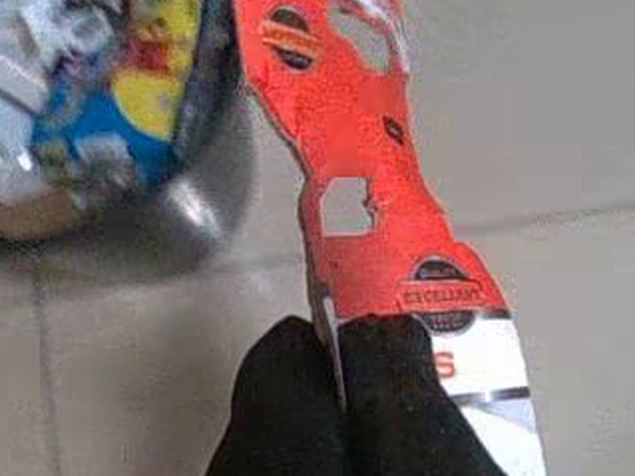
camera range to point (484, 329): 11 centimetres.
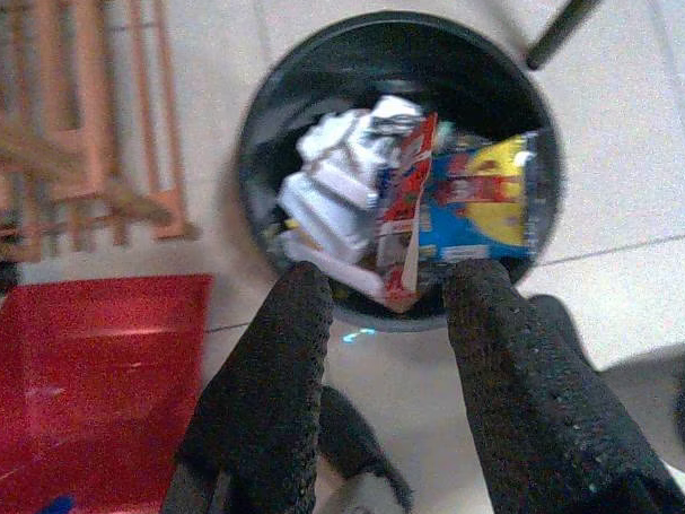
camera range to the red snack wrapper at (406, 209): 40 centimetres.
